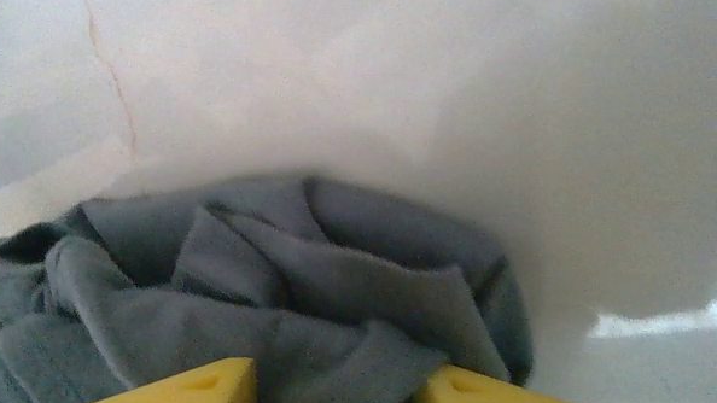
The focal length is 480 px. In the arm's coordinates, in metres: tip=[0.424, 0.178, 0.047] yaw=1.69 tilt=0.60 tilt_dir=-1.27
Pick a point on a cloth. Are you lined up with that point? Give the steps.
Cloth: pixel (350, 290)
Going straight down, the gripper lands at: (335, 381)
Error right in the image ~ -0.004 m
Error up in the image ~ 0.014 m
Image right, in the arm's axes = (cos(yaw), sin(yaw)) = (cos(1.69), sin(1.69)) = (-0.119, 0.993)
Image up, in the arm's axes = (-sin(yaw), cos(yaw)) = (-0.993, -0.119)
Move = error right * image right + error up * image up = -0.004 * (-0.119, 0.993) + 0.014 * (-0.993, -0.119) = (-0.013, -0.006) m
Target = tip + move = (0.424, 0.178) + (-0.013, -0.006) = (0.411, 0.172) m
Distance to move = sqrt((-0.013)**2 + (-0.006)**2) = 0.014 m
Lined up (within 0.02 m)? 0.014 < 0.02, so yes
